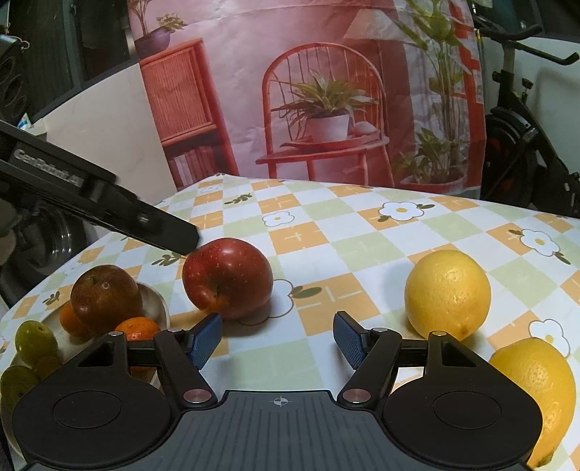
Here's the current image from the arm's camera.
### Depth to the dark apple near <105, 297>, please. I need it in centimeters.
17.3

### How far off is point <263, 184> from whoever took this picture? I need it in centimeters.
48.2

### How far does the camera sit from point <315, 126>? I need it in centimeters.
77.3

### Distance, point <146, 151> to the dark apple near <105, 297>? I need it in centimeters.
104.0

